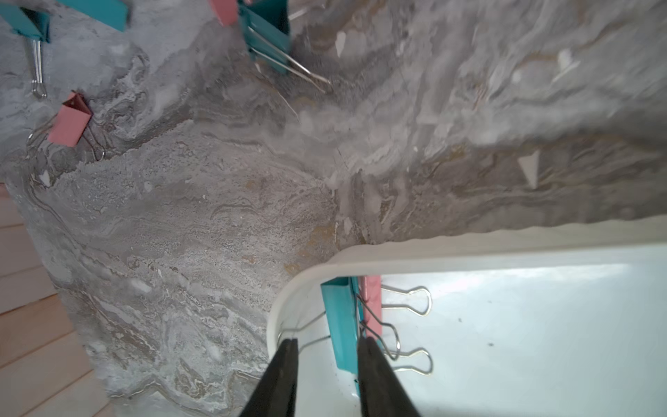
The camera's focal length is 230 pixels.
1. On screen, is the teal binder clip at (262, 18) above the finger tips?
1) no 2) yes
2
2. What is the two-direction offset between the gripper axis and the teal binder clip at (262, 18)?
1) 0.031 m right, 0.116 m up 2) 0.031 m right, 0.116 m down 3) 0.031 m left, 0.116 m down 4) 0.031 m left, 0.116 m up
4
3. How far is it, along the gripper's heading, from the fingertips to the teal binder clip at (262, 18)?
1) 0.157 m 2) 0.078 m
2
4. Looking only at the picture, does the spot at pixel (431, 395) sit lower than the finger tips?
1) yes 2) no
1
